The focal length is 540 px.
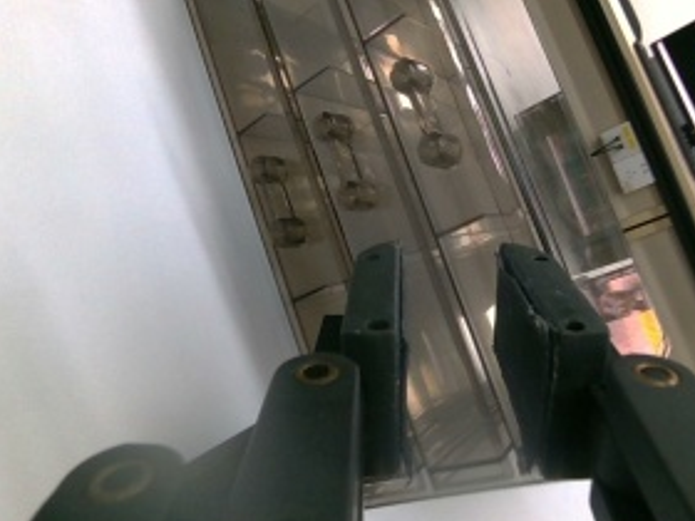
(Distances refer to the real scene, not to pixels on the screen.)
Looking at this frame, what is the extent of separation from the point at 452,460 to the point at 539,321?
114 mm

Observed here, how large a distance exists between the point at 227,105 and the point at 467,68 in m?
0.103

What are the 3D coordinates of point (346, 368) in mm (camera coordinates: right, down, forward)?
(0, 14, 73)

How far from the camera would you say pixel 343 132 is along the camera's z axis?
0.625ft

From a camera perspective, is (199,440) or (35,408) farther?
(199,440)

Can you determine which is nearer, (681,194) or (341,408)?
(341,408)

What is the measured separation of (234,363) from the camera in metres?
0.188

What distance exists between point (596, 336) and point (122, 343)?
0.135m

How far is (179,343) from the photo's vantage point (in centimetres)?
17.6

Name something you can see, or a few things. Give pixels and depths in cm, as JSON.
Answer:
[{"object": "drawer fronts", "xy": [376, 182], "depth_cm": 18.5}]

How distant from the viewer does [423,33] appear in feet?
0.563

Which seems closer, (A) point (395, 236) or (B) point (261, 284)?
(A) point (395, 236)

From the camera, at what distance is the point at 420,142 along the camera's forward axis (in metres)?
0.174

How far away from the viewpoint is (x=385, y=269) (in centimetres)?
9.4

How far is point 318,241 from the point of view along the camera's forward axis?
20.0cm

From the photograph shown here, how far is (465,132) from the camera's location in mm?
166

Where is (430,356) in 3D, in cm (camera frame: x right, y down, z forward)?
(2.8, 3.2, 17.8)

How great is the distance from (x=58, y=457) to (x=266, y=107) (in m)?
0.134
